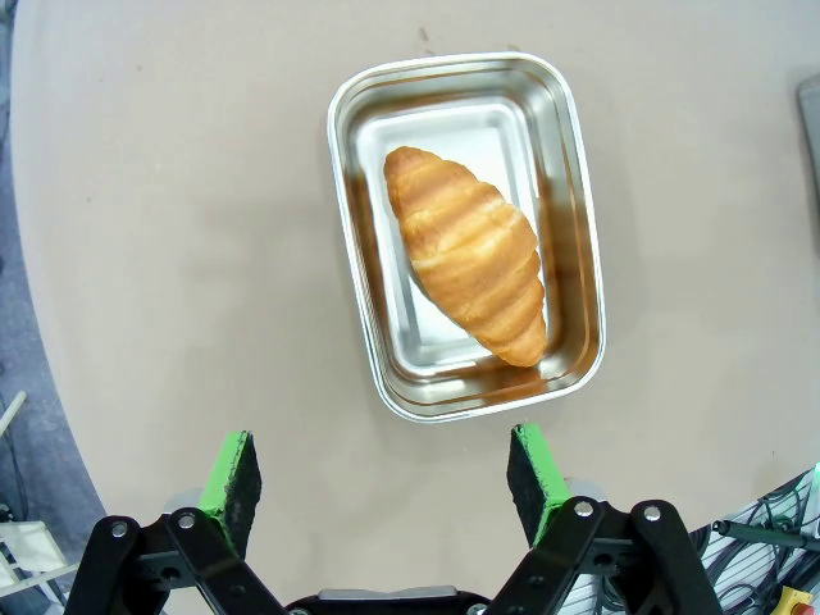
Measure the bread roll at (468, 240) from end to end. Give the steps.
Real span ≈ 14.4 cm
Edges: (423, 150), (531, 365)
Span in pixels = √((531 - 423)² + (365 - 150)²) = 241 px
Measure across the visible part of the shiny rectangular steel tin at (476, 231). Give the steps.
Real span ≈ 13.9 cm
Edges: (348, 253), (592, 213)
Span in pixels = √((592 - 348)² + (253 - 213)²) = 247 px
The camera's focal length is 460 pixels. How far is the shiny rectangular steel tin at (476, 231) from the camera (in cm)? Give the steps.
Distance = focal length · real span / span in pixels = 460 · 13.9 / 247 = 25.9 cm
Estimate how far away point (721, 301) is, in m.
0.302
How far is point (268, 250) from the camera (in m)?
0.280
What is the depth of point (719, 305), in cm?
30.2
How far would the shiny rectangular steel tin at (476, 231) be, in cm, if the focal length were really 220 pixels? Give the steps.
Distance = focal length · real span / span in pixels = 220 · 13.9 / 247 = 12.4 cm
